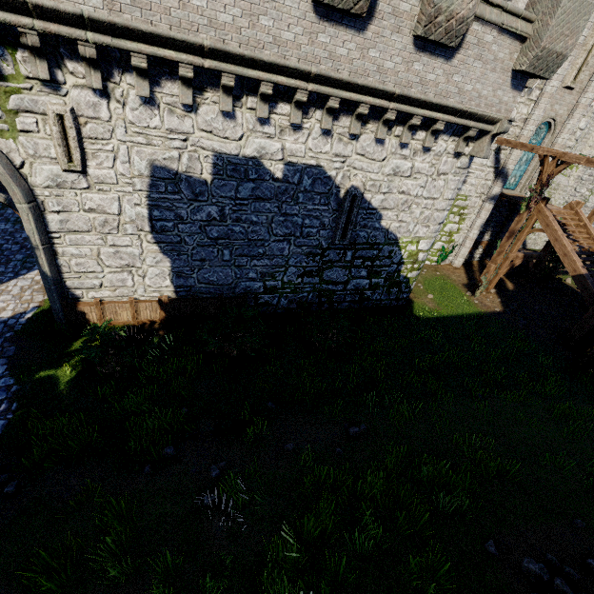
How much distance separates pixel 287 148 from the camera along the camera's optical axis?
30.9 ft

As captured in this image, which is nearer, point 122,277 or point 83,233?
point 83,233

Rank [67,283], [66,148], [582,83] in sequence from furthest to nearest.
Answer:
[582,83]
[67,283]
[66,148]

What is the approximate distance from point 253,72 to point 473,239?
17.3m

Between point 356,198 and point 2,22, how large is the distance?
958cm

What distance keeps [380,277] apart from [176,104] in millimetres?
10090

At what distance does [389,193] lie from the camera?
11548 mm

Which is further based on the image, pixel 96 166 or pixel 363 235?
pixel 363 235

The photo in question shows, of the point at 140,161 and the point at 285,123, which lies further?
the point at 285,123

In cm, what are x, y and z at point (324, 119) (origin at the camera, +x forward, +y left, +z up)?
(913, -81, 533)

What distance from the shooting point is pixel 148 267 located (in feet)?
33.5

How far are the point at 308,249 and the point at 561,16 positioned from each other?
9817mm

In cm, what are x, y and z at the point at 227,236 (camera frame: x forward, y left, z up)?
(1046, 240, 209)

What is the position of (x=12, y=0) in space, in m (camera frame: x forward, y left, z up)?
(5.77, 5.36, 5.61)

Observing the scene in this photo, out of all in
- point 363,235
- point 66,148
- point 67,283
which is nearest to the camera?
point 66,148

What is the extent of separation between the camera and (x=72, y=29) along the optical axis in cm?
631

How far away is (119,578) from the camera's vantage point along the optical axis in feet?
17.1

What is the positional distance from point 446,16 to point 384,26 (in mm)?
1610

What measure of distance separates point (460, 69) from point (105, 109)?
10.0 meters

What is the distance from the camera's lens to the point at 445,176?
11.9 meters

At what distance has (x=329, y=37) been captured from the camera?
7727mm

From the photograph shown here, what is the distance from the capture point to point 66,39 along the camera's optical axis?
6630 millimetres

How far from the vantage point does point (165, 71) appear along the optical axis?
7.48 metres
